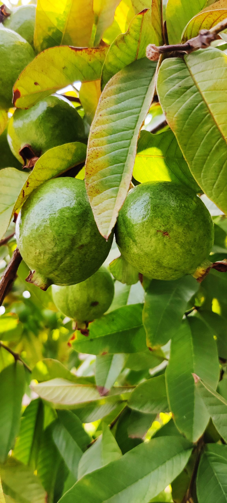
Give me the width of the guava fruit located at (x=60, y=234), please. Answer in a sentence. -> I'd say 0.062 metres.
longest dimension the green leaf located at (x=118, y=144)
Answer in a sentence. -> It's about 0.100 metres long.
